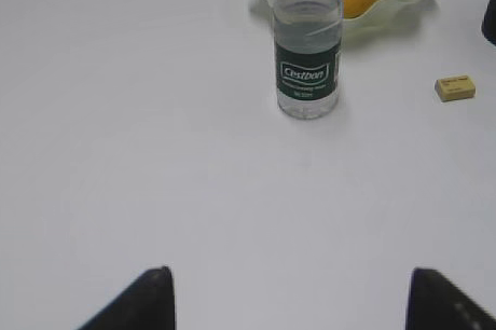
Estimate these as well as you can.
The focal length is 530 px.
is the bottle at (x=306, y=8) within 20 mm of the gripper axis? Return a boolean.
False
The bottle at (x=306, y=8) stays where it is. Does the yellow eraser at (x=453, y=88) need to be moved left or right to reach it?
Left.
